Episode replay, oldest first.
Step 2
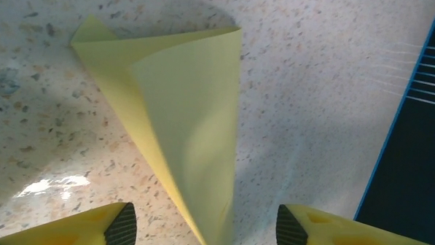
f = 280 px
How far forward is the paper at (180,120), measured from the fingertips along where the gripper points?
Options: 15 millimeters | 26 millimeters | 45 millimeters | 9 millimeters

45 millimeters

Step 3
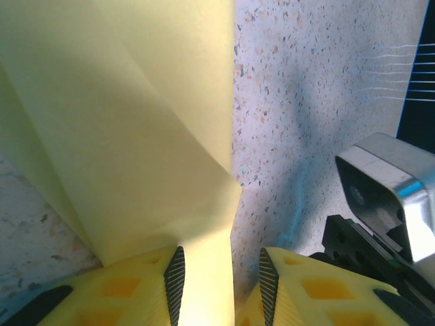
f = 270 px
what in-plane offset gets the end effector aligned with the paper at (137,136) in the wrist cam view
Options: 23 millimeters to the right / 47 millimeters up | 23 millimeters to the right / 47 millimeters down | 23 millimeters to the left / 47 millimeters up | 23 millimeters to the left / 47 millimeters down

23 millimeters to the left / 47 millimeters up

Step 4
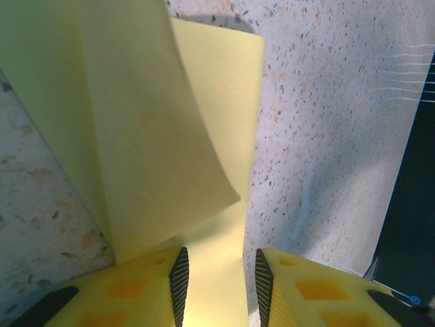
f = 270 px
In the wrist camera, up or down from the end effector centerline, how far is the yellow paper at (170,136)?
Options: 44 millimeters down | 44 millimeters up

44 millimeters up

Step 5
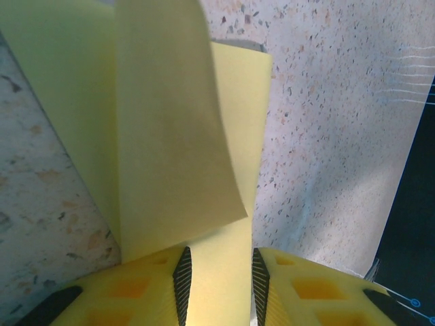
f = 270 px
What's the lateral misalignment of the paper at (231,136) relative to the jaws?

3 millimeters to the right.

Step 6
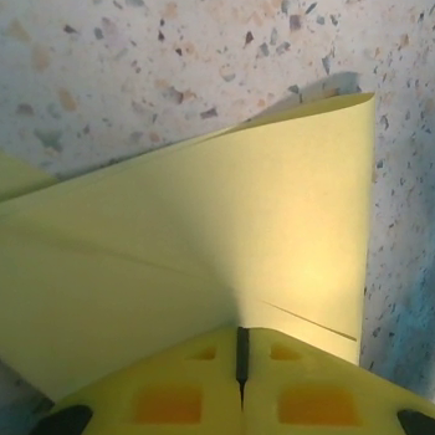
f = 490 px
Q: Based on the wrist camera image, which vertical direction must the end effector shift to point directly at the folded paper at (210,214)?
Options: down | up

up

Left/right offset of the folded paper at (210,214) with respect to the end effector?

5 millimeters to the left.

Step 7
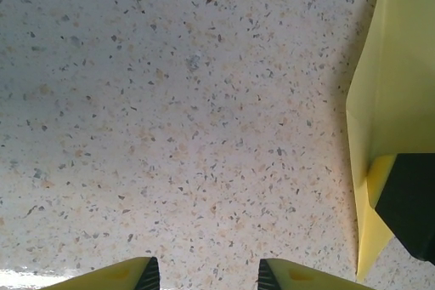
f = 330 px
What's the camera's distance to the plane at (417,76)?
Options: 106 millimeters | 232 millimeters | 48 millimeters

232 millimeters

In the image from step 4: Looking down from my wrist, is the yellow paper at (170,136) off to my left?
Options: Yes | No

Yes

